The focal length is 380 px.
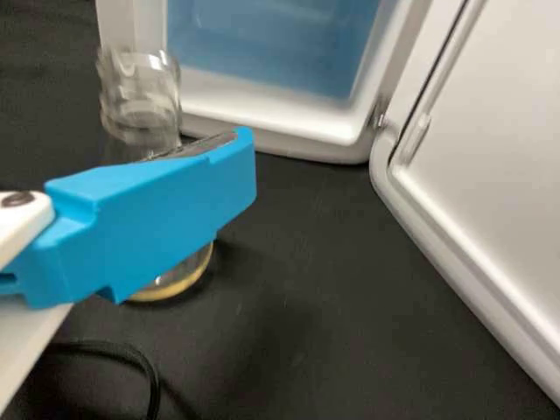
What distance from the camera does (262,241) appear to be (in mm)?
294

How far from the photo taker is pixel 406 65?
31.5 centimetres

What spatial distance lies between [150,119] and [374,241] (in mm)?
207

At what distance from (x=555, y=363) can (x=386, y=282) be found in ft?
0.354

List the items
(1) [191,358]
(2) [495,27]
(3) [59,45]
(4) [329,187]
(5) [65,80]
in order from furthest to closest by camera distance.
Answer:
(3) [59,45] → (5) [65,80] → (4) [329,187] → (2) [495,27] → (1) [191,358]

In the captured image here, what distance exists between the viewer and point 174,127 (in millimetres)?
190

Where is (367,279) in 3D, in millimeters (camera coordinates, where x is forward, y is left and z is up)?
(286, -68, -52)

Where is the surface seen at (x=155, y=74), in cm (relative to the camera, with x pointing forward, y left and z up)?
(17.8, 5.6, 6.3)

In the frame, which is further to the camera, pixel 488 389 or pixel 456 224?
pixel 456 224

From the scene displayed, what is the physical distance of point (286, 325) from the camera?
24.5 cm

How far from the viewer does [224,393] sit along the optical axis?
8.23 inches

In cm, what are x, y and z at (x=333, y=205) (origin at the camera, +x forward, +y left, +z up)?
(34.1, -5.1, 0.5)

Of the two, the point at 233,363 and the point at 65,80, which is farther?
the point at 65,80

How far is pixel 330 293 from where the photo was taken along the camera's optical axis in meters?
0.270

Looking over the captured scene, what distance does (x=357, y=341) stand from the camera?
0.809 ft

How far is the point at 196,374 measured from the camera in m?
0.214

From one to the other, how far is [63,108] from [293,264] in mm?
275

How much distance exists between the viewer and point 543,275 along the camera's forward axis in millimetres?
233

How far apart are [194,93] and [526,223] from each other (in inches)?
11.93

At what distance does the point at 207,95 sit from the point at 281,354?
262mm

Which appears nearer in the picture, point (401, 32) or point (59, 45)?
point (401, 32)

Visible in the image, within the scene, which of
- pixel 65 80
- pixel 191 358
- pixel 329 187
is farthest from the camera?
pixel 65 80

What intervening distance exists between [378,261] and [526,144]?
0.126 metres
